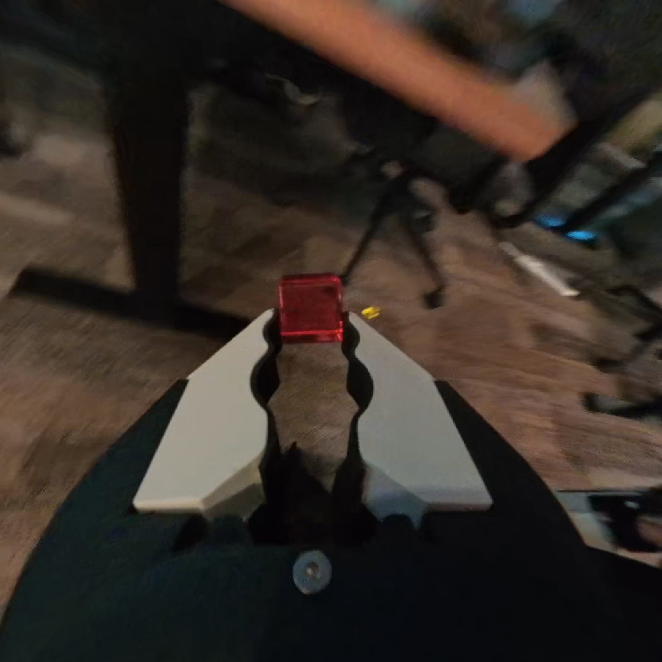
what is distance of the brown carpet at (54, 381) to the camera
0.631 m
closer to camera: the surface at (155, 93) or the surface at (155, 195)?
the surface at (155, 93)
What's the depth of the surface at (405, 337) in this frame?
1.092 m
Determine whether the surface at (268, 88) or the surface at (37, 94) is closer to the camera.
the surface at (37, 94)
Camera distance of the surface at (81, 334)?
0.691 m
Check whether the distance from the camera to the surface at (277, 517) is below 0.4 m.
no
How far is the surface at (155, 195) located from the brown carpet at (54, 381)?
0.465 m
